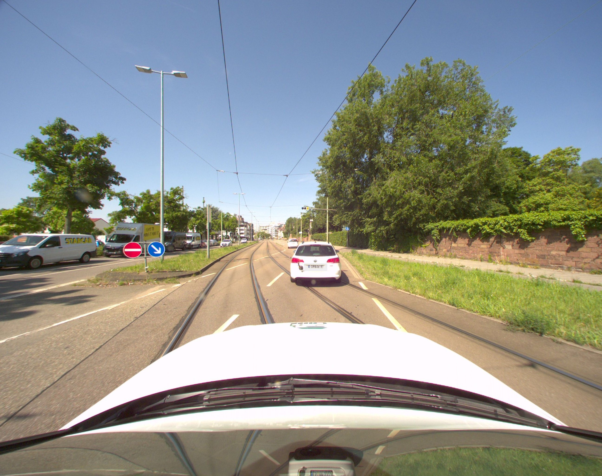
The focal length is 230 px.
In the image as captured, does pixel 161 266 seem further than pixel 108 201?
No

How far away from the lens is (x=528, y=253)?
35.7 ft

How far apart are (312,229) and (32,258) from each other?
5179 centimetres

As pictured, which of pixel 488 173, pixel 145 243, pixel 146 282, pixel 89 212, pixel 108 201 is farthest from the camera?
pixel 108 201

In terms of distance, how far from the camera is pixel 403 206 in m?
18.1

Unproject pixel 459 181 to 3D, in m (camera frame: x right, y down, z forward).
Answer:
(11.15, -3.88, 16.23)

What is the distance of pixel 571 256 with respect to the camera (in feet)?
30.7

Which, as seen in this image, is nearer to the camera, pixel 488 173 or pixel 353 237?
pixel 488 173

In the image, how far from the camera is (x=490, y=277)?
24.2ft

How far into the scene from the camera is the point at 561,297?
16.1ft

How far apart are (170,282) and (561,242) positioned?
15.8 meters

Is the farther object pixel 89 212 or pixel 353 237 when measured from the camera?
pixel 353 237

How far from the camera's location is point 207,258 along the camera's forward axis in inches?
580

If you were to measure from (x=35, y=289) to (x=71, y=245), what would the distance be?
9777 mm

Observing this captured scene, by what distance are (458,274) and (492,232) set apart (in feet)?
23.0

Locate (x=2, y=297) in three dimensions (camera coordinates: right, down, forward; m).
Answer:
(-7.96, 1.58, 5.92)

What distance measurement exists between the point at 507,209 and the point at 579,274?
49.2 meters

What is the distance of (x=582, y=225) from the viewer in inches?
354

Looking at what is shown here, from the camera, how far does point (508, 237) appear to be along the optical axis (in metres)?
11.8

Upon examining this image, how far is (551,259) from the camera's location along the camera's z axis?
32.8 ft

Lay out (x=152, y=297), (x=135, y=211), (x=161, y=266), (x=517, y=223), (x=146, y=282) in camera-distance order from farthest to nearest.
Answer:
(x=135, y=211) → (x=517, y=223) → (x=161, y=266) → (x=146, y=282) → (x=152, y=297)

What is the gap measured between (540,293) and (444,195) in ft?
40.7

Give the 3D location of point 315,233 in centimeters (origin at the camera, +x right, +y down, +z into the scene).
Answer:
(277, -86, 6087)
